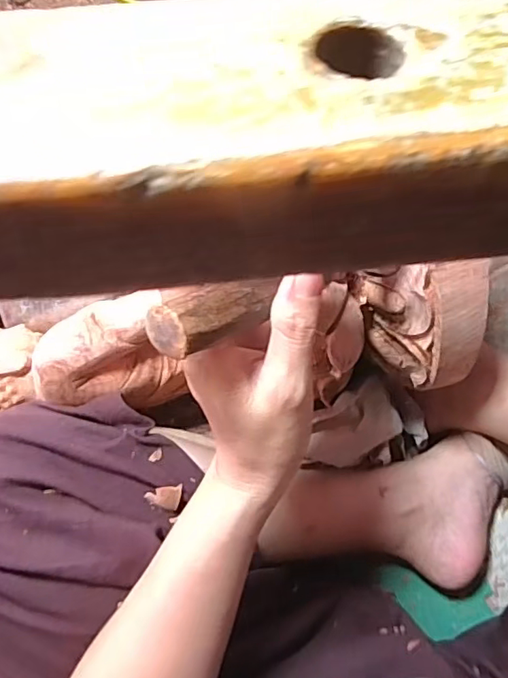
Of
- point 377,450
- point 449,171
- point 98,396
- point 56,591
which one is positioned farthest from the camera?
point 377,450

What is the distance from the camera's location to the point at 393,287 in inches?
12.85

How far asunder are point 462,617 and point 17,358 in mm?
424

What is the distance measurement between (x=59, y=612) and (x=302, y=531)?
0.18 m

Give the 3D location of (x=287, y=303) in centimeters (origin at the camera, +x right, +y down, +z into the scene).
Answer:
(1.4, -1.5, 21.6)

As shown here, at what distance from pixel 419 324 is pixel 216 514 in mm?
168

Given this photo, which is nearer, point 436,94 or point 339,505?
point 436,94

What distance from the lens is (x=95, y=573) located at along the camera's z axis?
0.31 m

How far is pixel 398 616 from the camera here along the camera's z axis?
1.362 feet

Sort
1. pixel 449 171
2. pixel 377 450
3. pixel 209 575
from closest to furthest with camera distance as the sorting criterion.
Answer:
pixel 449 171 < pixel 209 575 < pixel 377 450

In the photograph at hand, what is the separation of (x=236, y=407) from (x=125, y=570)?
150 millimetres

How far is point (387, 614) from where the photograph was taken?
1.358ft

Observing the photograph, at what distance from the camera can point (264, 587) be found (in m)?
0.39

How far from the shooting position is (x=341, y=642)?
1.282ft

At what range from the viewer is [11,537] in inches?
11.99

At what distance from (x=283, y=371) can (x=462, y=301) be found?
145mm

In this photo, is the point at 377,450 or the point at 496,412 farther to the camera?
the point at 377,450

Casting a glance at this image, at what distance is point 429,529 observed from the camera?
440 millimetres

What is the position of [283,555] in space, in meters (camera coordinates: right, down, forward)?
(0.022, 0.160, 0.408)

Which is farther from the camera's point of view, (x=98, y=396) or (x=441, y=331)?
(x=98, y=396)

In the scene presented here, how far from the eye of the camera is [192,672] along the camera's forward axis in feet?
0.90

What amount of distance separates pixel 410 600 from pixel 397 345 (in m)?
0.24

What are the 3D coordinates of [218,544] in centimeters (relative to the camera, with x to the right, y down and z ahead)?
(-1.7, 9.8, 26.2)
